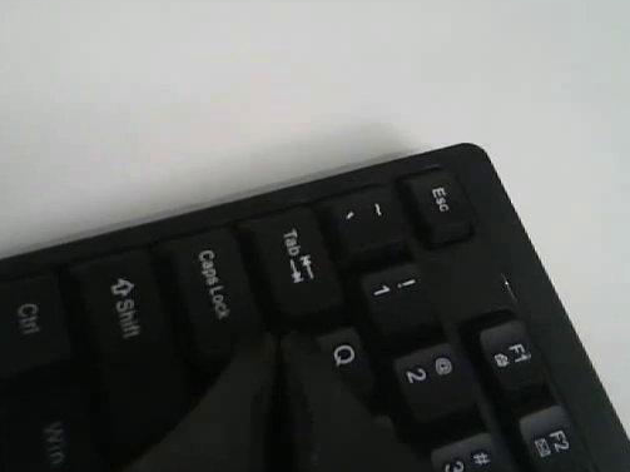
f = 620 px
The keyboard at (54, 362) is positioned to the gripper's left.
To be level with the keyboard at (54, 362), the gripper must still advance 0.5 cm.
